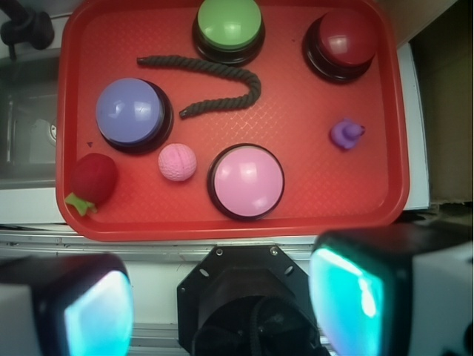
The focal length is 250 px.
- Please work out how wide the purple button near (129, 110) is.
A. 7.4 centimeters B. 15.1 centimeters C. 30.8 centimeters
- A.
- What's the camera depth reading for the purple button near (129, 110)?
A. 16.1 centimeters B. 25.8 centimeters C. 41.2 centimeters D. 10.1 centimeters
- B.
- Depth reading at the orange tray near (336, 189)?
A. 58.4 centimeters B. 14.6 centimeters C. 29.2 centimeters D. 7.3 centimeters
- C.
